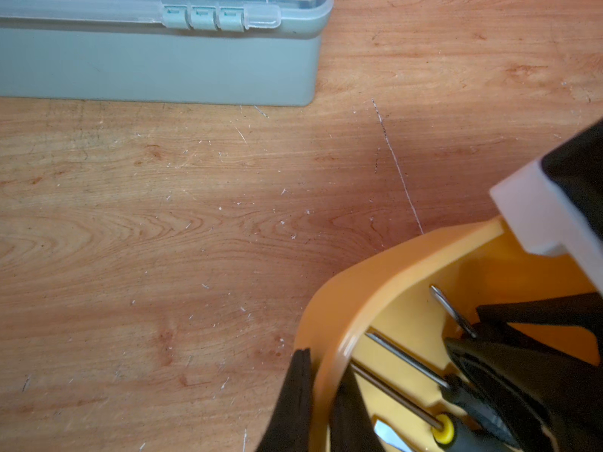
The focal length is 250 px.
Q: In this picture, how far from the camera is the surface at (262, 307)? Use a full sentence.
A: In camera coordinates, the surface at (262, 307) has a depth of 22.5 centimeters.
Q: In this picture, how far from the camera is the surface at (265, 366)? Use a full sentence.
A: In camera coordinates, the surface at (265, 366) has a depth of 21.0 centimeters.
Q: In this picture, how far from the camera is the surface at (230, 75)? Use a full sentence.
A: In camera coordinates, the surface at (230, 75) has a depth of 24.6 centimeters.
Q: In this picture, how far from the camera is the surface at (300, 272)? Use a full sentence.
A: In camera coordinates, the surface at (300, 272) has a depth of 23.4 centimeters.
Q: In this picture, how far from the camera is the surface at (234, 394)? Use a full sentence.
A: In camera coordinates, the surface at (234, 394) has a depth of 20.5 centimeters.
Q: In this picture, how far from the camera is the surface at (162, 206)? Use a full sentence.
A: In camera coordinates, the surface at (162, 206) has a depth of 25.7 centimeters.
